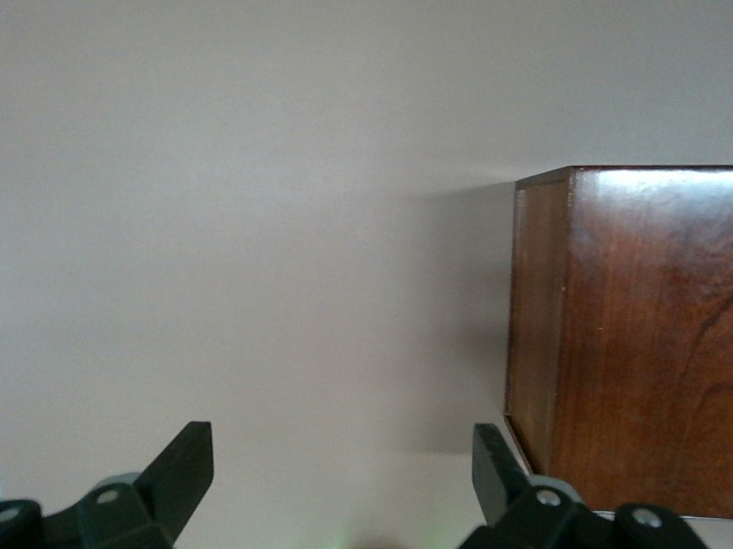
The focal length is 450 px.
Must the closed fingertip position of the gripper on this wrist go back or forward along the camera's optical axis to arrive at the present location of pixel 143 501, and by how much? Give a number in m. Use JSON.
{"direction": "back", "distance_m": 0.054}

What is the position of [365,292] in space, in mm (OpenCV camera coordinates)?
(-6, 19, 648)

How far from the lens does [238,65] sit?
614 mm

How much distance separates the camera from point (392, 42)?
59.2 centimetres

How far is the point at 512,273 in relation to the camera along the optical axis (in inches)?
24.20

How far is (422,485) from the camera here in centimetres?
68.6

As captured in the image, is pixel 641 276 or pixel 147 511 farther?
pixel 641 276

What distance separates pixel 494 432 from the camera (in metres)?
0.151

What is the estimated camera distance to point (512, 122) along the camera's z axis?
595mm

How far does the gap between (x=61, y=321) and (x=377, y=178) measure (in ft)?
1.789

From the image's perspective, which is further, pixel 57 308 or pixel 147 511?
pixel 57 308

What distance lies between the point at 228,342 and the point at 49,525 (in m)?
0.595

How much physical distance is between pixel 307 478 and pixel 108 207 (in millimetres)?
518

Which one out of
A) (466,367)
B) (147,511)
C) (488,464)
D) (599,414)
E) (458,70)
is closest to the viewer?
(147,511)

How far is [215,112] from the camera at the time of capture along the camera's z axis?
2.054ft

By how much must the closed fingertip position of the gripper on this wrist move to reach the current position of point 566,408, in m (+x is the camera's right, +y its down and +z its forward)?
(0.201, 0.064, 0.265)

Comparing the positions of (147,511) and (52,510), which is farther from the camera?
(52,510)

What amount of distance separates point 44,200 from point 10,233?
0.259ft

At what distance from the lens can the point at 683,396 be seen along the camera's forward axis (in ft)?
1.367

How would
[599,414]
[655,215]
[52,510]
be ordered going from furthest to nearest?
[52,510] → [599,414] → [655,215]

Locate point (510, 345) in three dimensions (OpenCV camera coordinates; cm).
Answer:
(19.7, 9.4, 62.3)

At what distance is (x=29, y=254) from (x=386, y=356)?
57.5cm

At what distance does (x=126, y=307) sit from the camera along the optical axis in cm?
68.3

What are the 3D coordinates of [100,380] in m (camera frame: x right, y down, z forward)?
(-0.432, 0.162, 0.705)

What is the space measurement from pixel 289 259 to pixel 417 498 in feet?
1.381

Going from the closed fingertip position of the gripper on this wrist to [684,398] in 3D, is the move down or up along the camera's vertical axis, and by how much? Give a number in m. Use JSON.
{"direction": "down", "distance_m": 0.051}

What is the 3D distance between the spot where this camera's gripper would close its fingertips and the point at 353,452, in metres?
0.563
